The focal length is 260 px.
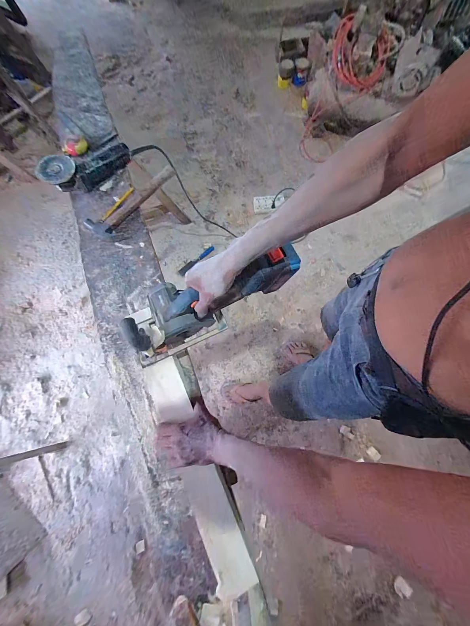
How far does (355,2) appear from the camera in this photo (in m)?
1.776

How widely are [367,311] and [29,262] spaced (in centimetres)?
177.0

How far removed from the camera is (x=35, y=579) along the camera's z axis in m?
1.085

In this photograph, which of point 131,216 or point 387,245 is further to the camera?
point 387,245

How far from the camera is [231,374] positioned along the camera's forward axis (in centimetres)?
134.4

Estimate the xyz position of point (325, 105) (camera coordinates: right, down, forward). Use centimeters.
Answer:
(53.7, -123.0, 152.2)

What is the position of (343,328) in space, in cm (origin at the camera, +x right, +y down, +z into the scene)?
(22.9, 3.3, 54.5)

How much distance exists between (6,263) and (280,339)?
160.5cm

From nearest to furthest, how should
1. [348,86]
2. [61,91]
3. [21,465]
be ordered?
[61,91] < [21,465] < [348,86]

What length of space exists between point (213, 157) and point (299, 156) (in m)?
0.552

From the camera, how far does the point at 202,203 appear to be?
1601 mm

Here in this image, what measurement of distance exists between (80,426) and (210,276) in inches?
49.72

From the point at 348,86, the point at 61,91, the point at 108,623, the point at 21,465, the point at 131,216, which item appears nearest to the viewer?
the point at 131,216

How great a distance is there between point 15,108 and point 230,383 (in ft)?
7.083

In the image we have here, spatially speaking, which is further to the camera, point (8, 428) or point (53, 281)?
point (53, 281)

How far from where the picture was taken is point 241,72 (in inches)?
74.67

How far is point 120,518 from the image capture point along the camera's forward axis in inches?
45.53

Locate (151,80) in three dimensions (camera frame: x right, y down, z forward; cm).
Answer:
(-60.6, -169.1, 187.1)

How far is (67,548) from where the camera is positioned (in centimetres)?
112.7

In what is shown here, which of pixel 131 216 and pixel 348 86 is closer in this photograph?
pixel 131 216

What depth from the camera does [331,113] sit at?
1.567m

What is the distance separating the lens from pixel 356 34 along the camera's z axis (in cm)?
132.8

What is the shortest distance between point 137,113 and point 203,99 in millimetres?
464
